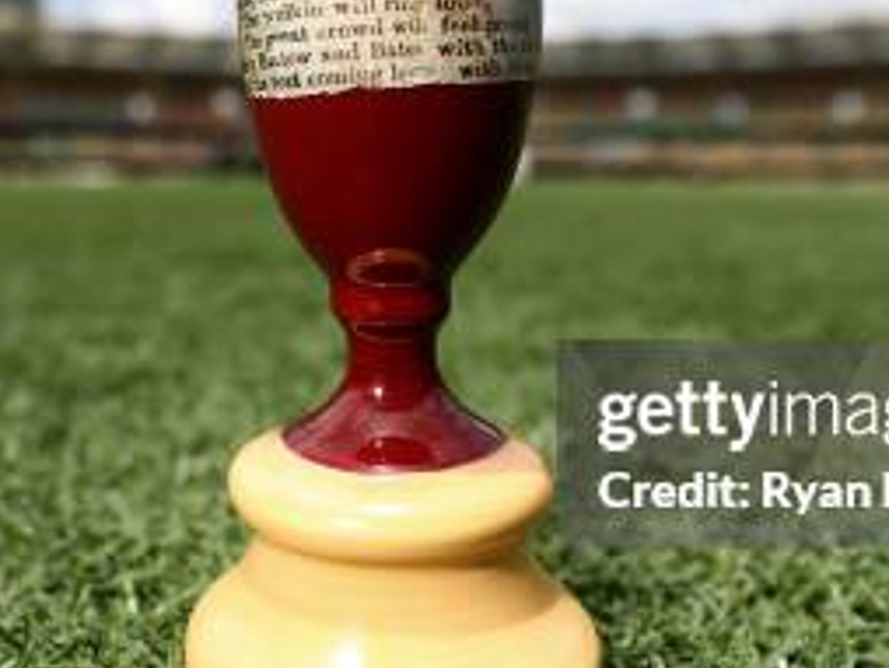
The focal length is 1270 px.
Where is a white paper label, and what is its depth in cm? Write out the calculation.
Position in the image: (390, 19)
Endpoints: (239, 29), (540, 8)
Size in the image = sqrt((540 - 239)**2 + (29 - 8)**2) = 302 px
Physical size ~ 4.1 cm
Distance from the camera = focal length * physical size / size in the image = 1270 * 4.1 / 302 = 17.2 cm
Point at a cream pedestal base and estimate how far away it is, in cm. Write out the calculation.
Position in the image: (390, 634)
Endpoints: (194, 617), (600, 655)
Size in the image = sqrt((600 - 194)**2 + (655 - 617)**2) = 408 px
Physical size ~ 5.5 cm
Distance from the camera = focal length * physical size / size in the image = 1270 * 5.5 / 408 = 17.1 cm
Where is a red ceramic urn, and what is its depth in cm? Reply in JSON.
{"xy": [390, 40], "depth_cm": 17.0}
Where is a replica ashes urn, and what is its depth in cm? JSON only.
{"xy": [386, 232], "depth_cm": 18.1}
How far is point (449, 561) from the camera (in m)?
0.173
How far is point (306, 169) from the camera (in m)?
0.180
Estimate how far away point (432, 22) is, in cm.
17.0
